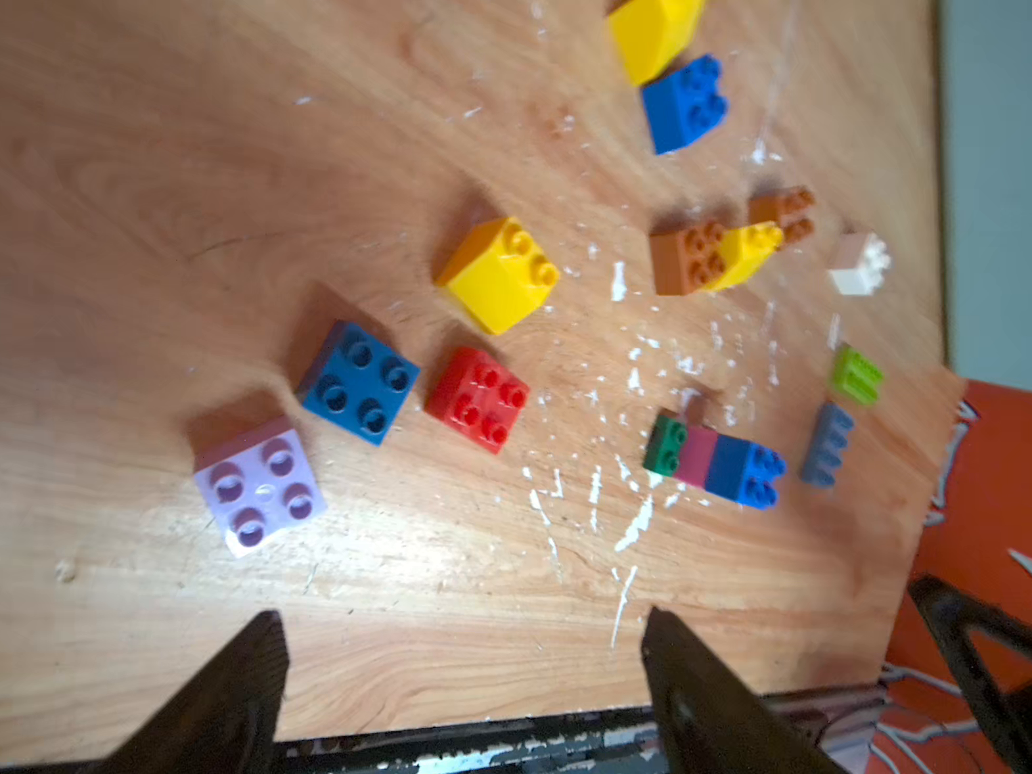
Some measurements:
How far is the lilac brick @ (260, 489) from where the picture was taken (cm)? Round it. Around 14 centimeters.
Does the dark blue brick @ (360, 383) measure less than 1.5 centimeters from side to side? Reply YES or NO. NO
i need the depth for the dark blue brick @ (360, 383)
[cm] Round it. The dark blue brick @ (360, 383) sits about 15 centimeters away.
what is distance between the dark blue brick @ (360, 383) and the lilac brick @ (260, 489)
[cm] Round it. Looks like 4 centimeters.
